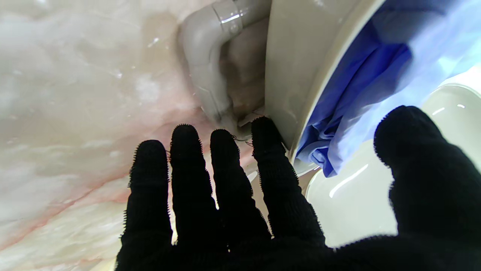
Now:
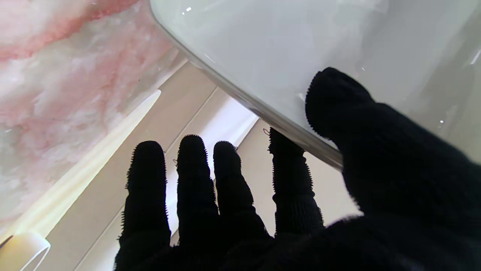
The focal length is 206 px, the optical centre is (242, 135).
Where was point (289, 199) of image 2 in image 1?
on the gripper
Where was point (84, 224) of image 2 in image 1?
out of view
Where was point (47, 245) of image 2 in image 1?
out of view
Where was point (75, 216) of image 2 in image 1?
out of view
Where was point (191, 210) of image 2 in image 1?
on the gripper
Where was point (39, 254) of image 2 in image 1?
out of view
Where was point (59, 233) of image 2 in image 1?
out of view
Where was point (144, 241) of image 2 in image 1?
on the gripper
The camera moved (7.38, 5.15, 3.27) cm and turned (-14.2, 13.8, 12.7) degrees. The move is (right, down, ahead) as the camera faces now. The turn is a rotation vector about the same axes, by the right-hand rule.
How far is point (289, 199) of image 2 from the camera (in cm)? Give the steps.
Match in image 1: it moves with the camera, so can't triangulate
Estimated depth ≈ 10.7 cm
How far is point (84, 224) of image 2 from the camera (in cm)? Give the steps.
Match in image 1: out of view, so can't triangulate
Estimated depth ≈ 27.1 cm
